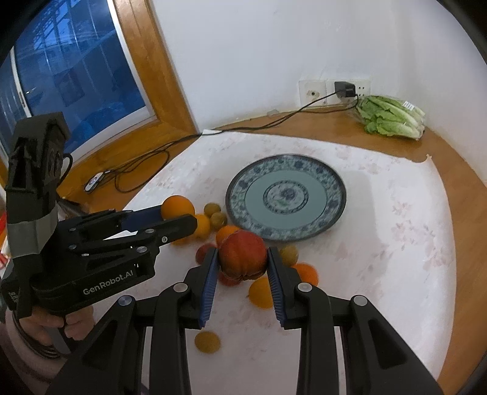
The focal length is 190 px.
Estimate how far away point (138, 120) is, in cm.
55.1
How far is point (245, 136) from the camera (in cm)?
44.9
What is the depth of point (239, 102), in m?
0.494
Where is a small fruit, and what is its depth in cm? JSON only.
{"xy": [242, 252], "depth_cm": 10.8}
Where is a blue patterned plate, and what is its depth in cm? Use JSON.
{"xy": [283, 198], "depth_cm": 27.3}
